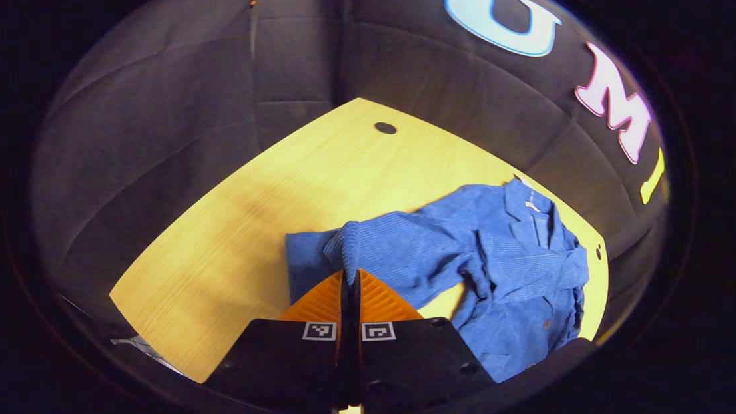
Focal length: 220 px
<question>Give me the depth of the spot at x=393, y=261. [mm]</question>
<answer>248 mm</answer>
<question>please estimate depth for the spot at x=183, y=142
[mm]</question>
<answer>415 mm</answer>
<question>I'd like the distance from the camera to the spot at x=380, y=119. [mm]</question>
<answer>518 mm</answer>
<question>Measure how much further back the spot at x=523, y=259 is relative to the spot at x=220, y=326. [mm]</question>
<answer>112 mm</answer>
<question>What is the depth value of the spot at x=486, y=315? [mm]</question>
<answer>203 mm</answer>
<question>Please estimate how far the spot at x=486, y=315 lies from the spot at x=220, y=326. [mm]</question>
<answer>303 mm</answer>
